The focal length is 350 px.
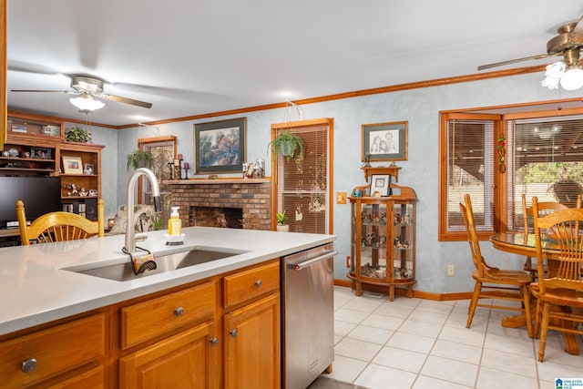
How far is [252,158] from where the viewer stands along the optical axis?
536 centimetres

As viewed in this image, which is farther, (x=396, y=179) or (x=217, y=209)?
(x=217, y=209)

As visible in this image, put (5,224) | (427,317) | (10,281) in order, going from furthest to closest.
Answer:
(5,224)
(427,317)
(10,281)

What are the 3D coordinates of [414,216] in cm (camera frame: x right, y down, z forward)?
(142, 25, 407)

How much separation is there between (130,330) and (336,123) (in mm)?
3945

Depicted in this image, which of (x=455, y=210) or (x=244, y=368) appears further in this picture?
(x=455, y=210)

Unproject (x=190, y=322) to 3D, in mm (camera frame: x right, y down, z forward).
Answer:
(-384, 487, 1343)

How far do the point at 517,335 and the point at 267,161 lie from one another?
3.61 meters

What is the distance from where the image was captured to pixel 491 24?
2.72 meters

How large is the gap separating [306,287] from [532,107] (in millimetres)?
3333

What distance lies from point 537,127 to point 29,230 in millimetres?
4671

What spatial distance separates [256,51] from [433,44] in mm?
1572

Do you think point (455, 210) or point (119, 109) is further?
point (119, 109)

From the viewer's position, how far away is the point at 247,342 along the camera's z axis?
1.63 metres

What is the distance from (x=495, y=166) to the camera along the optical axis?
13.2 feet

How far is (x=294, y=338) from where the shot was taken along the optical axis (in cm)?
196

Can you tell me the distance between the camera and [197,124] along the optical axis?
5.93 meters

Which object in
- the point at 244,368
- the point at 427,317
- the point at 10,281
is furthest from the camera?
the point at 427,317

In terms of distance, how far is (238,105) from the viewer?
17.1 feet

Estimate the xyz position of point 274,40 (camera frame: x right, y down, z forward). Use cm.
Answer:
(-14, -132, 301)

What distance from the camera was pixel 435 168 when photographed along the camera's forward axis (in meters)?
4.05

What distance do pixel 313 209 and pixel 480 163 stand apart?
212cm

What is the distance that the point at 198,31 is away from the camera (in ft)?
9.34
